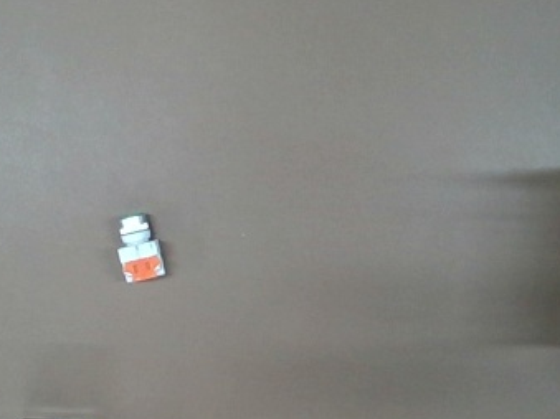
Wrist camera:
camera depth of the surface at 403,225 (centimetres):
64.3
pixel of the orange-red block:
139,248
